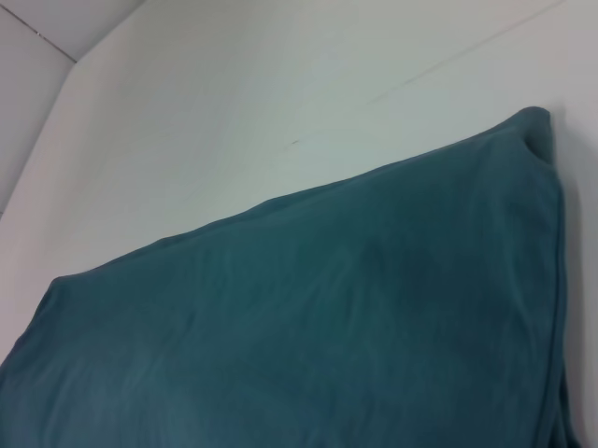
Operator: Answer this for the image: the spot at <473, 139> closer to the camera than the spot at <127, 270>? (yes/no)
Robot: Yes.
Operator: Answer this for the image: the spot at <99, 262> closer to the camera than the spot at <103, 82>? (yes/no)
Robot: Yes.
Operator: Answer this for the image: the spot at <493, 63> closer to the camera than the spot at <78, 281>? (yes/no)
Robot: Yes.
Operator: The spot at <108, 184>: less than 570 millimeters from camera? (yes/no)
Robot: No.
